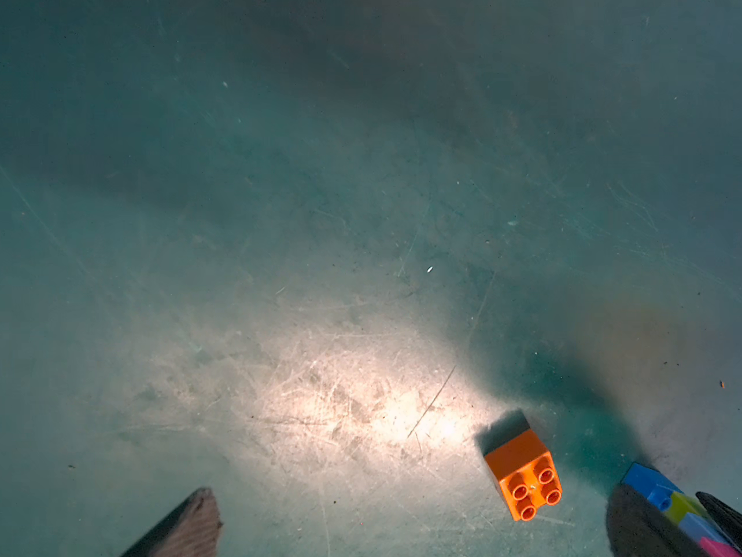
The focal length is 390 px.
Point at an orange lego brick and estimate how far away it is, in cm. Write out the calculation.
Position in the image: (520, 464)
Endpoints: (509, 440), (542, 506)
Size in the image = √((542 − 509)² + (506 − 440)²) = 74 px
Real size ≈ 3.9 cm
Distance = focal length × real size / size in the image = 390 × 3.9 / 74 = 20.6 cm
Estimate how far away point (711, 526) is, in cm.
22.2
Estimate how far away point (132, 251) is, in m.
0.15
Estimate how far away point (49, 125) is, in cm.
13.2
